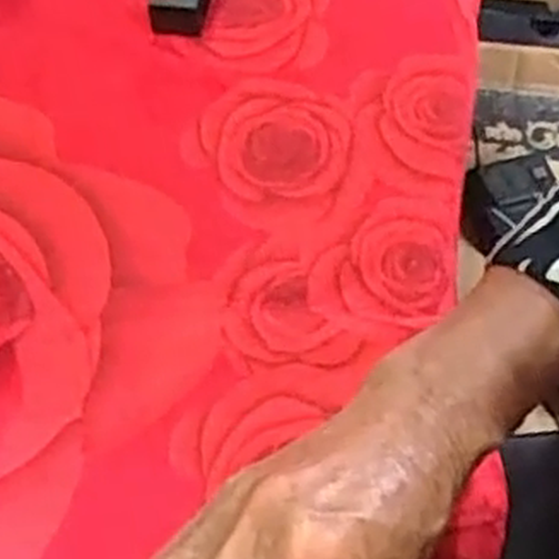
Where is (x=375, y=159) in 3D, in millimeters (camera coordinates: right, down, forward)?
(52, -65, 541)

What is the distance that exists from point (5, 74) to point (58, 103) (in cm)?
4.2

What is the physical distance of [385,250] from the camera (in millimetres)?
502

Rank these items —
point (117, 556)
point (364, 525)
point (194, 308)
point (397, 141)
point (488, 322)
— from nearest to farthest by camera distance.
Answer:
point (364, 525) → point (488, 322) → point (117, 556) → point (194, 308) → point (397, 141)

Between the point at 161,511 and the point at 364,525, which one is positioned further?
the point at 161,511

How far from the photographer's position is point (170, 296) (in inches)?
19.33

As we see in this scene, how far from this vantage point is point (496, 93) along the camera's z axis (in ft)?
3.18

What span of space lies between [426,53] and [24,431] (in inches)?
12.27

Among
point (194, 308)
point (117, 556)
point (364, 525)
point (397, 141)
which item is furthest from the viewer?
point (397, 141)

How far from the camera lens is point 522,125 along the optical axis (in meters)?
0.95

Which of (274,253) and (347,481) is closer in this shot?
(347,481)

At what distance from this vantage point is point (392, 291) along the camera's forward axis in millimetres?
490

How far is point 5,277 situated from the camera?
1.640ft

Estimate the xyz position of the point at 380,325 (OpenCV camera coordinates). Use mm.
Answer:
(47, 21, 472)

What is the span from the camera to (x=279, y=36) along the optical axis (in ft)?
1.94

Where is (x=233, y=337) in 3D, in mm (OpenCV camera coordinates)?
(-21, 26, 466)

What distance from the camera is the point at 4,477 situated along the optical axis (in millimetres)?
427

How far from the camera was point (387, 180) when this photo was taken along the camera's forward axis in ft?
1.75

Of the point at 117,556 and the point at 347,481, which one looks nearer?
the point at 347,481

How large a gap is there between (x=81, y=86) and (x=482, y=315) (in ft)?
1.00

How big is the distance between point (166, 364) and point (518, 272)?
16.6cm

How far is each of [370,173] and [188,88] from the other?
11.7 cm
